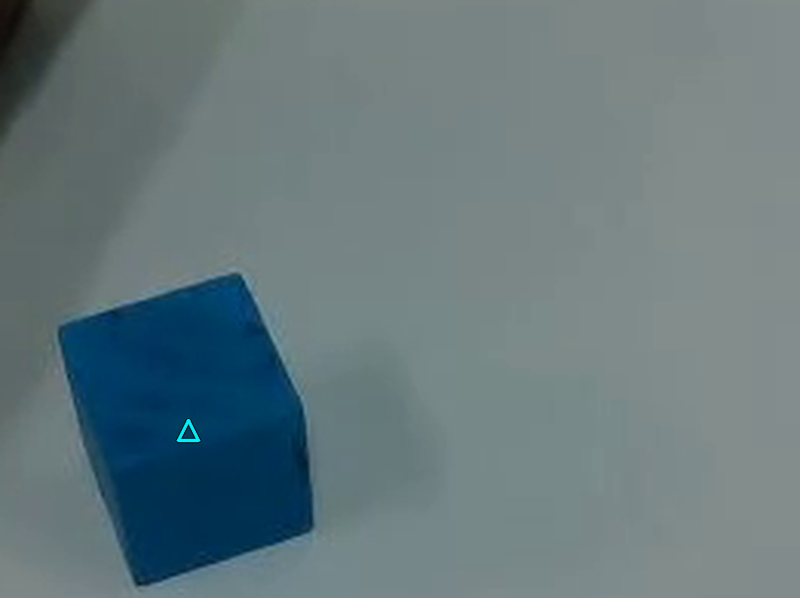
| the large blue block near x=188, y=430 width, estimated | 5.2 centimeters |
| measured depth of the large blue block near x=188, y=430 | 44.0 centimeters |
